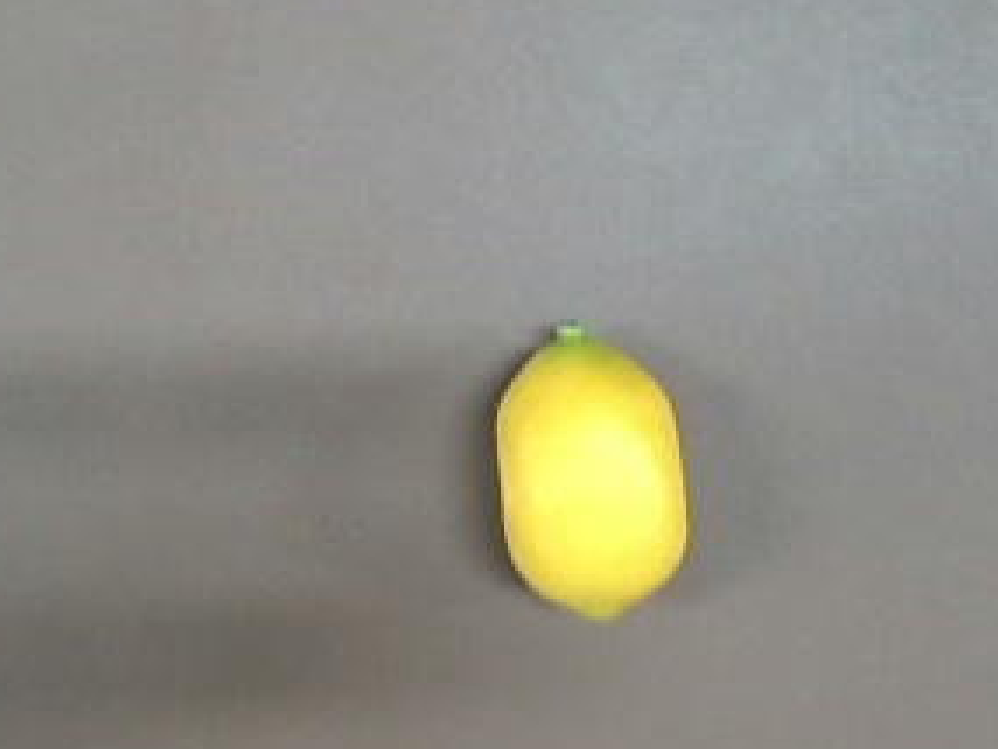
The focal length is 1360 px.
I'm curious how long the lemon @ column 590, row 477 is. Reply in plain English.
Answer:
3.6 in.
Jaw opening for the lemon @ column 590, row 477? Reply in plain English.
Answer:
About 2.2 in.
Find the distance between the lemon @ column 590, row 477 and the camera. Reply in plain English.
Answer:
Its depth is about 15.7 in.
